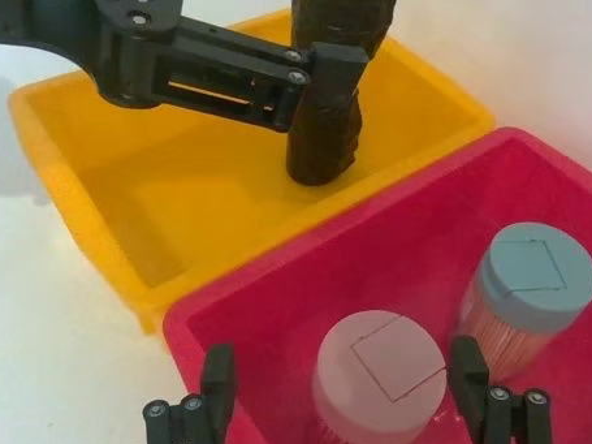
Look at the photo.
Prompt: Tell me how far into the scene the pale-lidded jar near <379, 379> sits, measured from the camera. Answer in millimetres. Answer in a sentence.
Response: It's 191 mm away.

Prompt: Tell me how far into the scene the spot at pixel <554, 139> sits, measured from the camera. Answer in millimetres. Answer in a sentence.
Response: It's 355 mm away.

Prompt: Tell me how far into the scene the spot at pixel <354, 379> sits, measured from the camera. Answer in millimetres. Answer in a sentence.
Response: It's 190 mm away.

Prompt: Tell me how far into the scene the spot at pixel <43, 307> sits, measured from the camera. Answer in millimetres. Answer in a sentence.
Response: It's 302 mm away.

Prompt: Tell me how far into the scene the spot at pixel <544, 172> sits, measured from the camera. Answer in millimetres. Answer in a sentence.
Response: It's 301 mm away.

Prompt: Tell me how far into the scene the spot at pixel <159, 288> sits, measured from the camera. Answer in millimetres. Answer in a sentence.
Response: It's 231 mm away.

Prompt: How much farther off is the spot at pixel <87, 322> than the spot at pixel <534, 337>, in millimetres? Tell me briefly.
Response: 64 mm, approximately.

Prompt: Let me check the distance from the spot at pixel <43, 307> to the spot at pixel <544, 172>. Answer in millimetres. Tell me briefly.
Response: Best guess: 308 mm.

